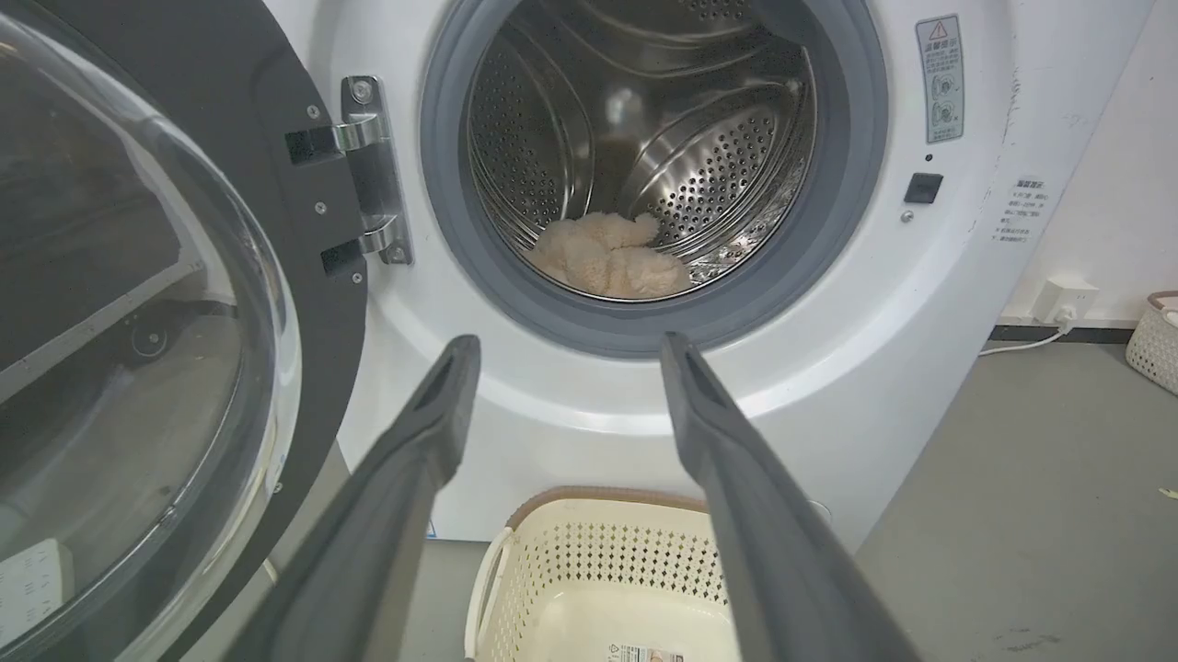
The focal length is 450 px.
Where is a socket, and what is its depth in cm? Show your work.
Location: (1065, 292)
Opposite edges: (1052, 325), (1076, 277)
Apparent size = √((1076 - 1052)² + (325 - 277)²) = 54 px
Actual size ≈ 11.4 cm
Depth = focal length × actual size / apparent size = 450 × 11.4 / 54 = 95.0 cm
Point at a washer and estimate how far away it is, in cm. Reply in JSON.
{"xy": [362, 141], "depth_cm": 30.9}
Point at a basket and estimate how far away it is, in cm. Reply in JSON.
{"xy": [599, 582], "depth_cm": 53.7}
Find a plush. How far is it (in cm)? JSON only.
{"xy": [591, 251], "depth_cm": 54.7}
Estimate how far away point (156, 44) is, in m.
0.19
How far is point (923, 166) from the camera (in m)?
0.32
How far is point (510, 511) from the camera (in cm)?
52.5
